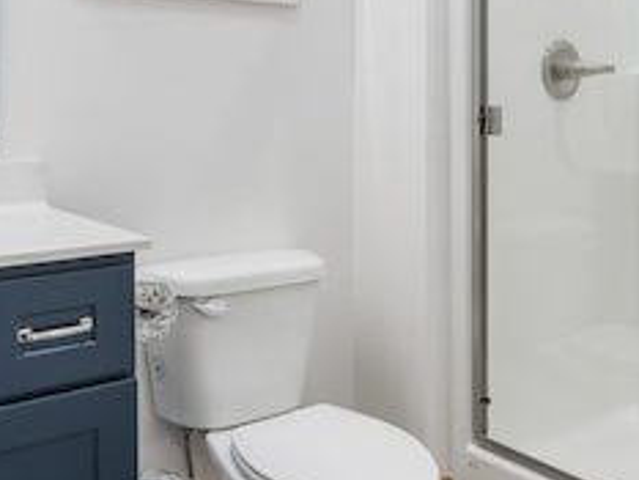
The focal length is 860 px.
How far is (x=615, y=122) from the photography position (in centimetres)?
210

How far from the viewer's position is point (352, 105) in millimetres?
2251

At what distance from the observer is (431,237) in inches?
82.7

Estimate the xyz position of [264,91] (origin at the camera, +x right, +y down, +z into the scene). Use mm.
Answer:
(-134, -368, 2080)

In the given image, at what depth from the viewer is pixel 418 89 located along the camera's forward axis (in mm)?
2066

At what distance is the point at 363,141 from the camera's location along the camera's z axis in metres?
2.25

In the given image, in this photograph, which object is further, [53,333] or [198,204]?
[198,204]

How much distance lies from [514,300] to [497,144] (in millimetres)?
396

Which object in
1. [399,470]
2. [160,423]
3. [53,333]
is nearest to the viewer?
[53,333]

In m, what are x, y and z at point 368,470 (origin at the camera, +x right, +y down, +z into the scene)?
(0.09, 0.40, 1.62)

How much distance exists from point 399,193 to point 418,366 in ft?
1.40

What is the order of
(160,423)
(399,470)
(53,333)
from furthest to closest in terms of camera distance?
(160,423), (399,470), (53,333)

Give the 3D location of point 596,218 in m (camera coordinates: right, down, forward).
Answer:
(0.71, -0.06, 2.20)

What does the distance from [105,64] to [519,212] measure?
1.05m

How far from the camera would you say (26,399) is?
1.31 m

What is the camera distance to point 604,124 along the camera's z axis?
211 centimetres

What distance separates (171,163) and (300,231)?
0.41m

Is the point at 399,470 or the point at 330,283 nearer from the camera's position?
the point at 399,470

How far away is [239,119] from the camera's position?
2.05m

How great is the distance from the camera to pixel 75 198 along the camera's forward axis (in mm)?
1840

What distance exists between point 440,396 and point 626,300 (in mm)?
543

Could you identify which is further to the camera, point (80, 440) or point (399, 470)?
point (399, 470)

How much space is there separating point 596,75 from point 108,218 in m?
1.22
